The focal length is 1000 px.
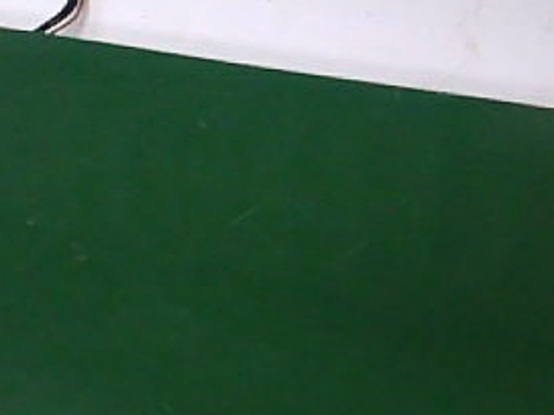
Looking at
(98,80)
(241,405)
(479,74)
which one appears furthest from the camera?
(479,74)

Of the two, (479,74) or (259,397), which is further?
(479,74)

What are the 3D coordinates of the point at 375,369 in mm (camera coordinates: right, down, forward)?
(28, 47, 295)

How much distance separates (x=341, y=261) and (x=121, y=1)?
21.9 centimetres

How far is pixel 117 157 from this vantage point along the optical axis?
1.101ft

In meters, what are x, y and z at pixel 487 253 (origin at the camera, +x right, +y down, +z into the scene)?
(0.065, 0.014, 0.317)

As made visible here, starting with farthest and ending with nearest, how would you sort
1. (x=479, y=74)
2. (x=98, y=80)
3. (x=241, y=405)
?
(x=479, y=74) → (x=98, y=80) → (x=241, y=405)

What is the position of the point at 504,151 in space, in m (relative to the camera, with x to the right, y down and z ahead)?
(0.074, -0.018, 0.339)

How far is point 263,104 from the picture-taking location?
0.349 metres

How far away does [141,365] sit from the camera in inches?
11.56

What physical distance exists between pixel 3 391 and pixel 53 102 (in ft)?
0.360

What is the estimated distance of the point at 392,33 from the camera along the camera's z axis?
464 millimetres

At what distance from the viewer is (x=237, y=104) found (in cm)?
34.9

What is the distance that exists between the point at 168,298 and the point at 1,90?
4.14 inches

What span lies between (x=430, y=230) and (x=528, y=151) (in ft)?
0.150

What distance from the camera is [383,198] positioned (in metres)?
0.328

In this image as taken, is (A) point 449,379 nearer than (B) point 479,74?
Yes

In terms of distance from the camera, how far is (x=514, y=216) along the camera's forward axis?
32.5 centimetres

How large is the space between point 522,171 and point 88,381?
155 millimetres

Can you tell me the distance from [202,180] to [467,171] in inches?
3.39

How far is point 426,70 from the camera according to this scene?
0.452 meters

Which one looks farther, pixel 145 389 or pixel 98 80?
pixel 98 80

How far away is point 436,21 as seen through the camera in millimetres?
468
